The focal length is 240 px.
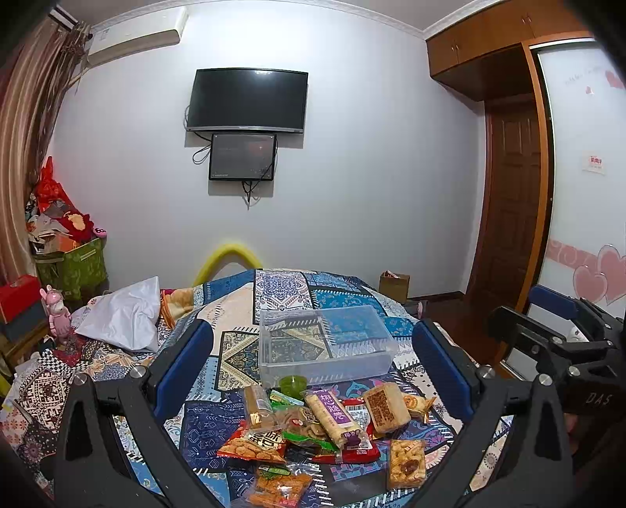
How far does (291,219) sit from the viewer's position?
60.93 inches

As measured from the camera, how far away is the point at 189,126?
3.813 ft

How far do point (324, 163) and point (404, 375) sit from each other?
1365 millimetres

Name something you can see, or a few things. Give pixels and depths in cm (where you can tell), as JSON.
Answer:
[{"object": "purple-labelled bar", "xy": [333, 414], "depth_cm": 26.6}, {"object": "white pillow", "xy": [125, 317], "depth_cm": 68.4}, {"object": "small green cup", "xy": [292, 385], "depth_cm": 36.3}, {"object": "yellow curved tube", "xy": [225, 251], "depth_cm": 146.6}, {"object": "patterned bedspread", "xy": [204, 426], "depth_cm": 27.5}, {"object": "empty clear plastic bin", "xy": [325, 344]}]

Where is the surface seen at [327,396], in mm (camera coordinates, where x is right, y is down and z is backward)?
(20, 210, -305)

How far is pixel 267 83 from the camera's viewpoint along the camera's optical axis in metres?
1.20

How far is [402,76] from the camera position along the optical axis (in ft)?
4.67

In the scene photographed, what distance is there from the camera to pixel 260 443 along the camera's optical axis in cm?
23.6

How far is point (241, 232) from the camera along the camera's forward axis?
4.897ft

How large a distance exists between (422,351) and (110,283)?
2.00 m

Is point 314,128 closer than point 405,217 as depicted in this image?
Yes

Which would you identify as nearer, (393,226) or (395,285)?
(395,285)

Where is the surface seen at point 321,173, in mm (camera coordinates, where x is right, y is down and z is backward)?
(52, -514, -1514)

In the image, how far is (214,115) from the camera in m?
1.18

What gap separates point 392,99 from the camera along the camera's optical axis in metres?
1.47

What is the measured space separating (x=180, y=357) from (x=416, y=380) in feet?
1.52

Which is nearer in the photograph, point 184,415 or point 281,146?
point 184,415

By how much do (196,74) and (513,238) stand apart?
264.4 centimetres
